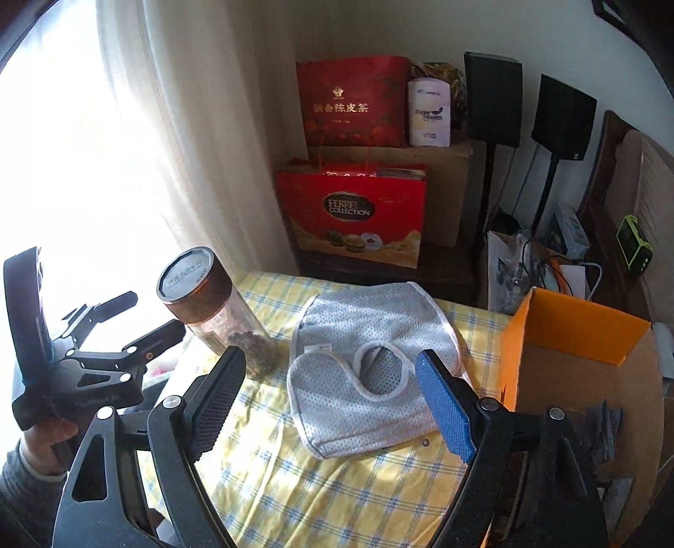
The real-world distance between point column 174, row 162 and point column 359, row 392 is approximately 344 mm.
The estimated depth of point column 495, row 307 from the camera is 447 mm.
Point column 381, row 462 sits 207 mm from the camera.
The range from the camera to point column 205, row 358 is 318 mm.
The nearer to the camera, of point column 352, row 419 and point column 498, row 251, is point column 352, row 419.
